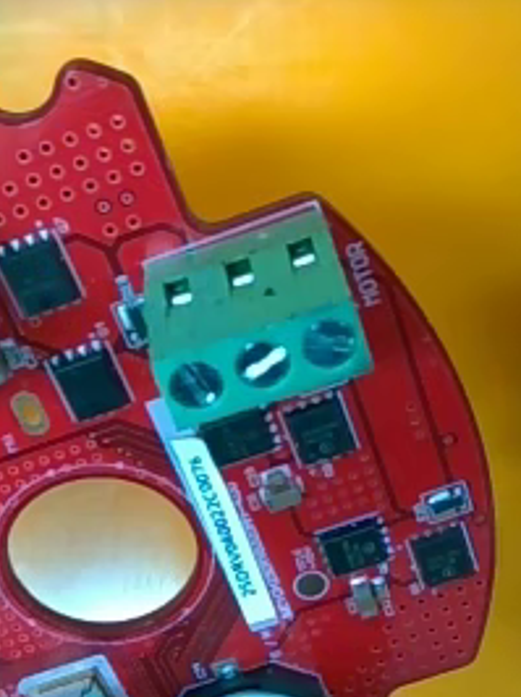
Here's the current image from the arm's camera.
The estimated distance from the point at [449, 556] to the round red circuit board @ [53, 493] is 4.2 cm.
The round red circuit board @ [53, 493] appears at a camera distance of 10.7 cm.
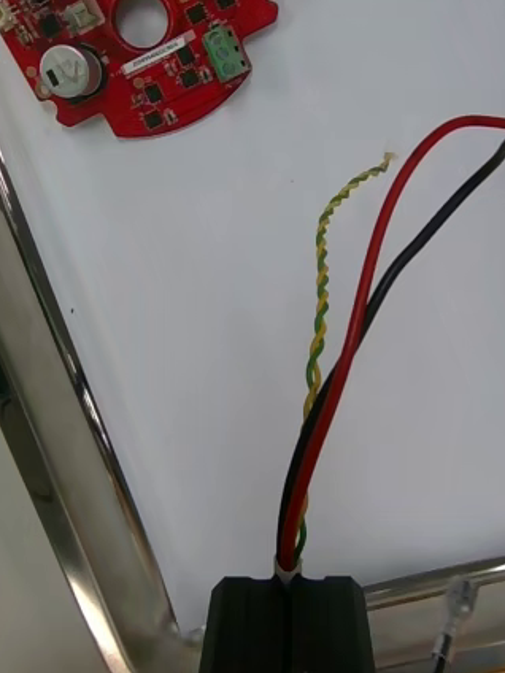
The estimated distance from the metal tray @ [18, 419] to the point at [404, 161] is 16.1 cm.
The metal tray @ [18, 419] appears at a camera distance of 22.5 cm.
